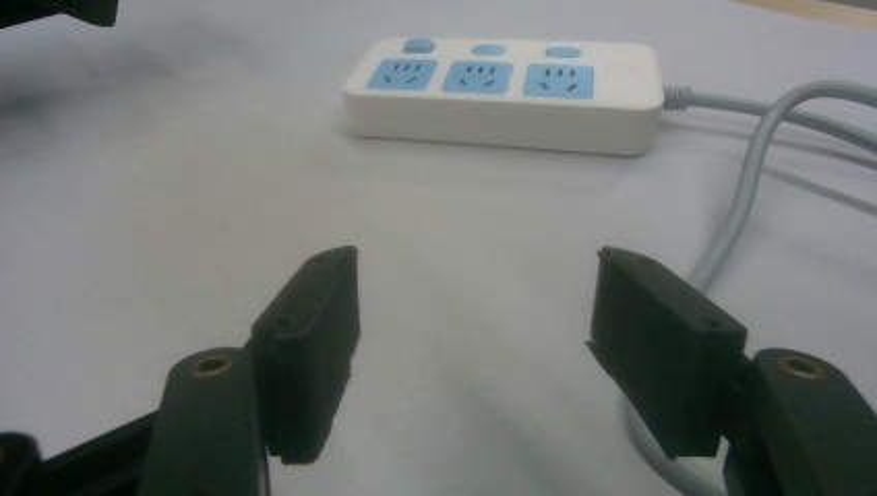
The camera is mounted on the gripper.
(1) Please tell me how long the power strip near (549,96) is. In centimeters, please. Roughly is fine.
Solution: Approximately 16 cm
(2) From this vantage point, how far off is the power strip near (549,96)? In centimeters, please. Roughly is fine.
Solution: Approximately 22 cm
